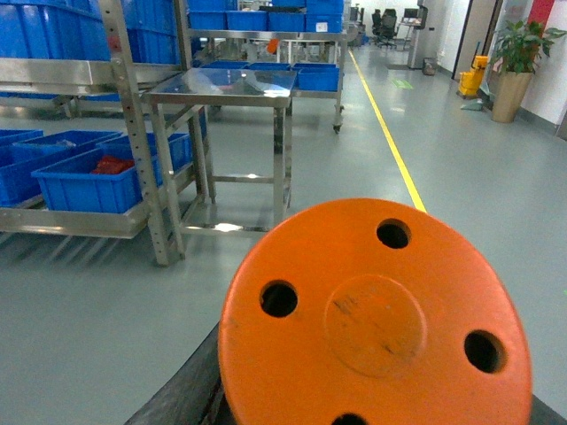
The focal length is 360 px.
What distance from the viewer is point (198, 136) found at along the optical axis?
6.365ft

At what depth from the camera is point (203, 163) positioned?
2.054 meters

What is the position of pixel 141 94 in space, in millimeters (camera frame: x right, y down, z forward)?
(-542, -463, 1292)

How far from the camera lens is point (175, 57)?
1.808 meters

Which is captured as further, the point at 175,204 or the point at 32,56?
the point at 175,204

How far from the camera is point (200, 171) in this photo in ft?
6.800

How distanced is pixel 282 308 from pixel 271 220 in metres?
1.974

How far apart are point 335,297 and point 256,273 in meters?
0.018

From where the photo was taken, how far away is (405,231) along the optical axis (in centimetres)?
8.7

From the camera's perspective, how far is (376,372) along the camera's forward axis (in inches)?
2.75

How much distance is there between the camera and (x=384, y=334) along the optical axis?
0.240 feet

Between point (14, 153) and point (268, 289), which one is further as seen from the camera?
point (14, 153)

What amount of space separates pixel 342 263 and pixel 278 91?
137.8cm

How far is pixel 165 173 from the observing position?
1466 millimetres

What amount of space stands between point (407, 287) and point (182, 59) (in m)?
1.945

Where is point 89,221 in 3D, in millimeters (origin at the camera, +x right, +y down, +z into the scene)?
(-782, 4, 1380)

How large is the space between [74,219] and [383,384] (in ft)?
5.133

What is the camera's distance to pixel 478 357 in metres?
0.076

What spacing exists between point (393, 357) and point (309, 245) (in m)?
0.030

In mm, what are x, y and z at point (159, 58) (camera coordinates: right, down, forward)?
(-599, -745, 1622)

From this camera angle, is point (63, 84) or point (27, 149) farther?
point (27, 149)

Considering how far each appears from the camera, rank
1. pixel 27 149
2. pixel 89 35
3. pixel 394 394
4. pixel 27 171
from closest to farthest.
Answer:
pixel 394 394 → pixel 89 35 → pixel 27 171 → pixel 27 149

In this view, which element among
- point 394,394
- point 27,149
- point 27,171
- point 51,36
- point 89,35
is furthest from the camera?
point 27,149
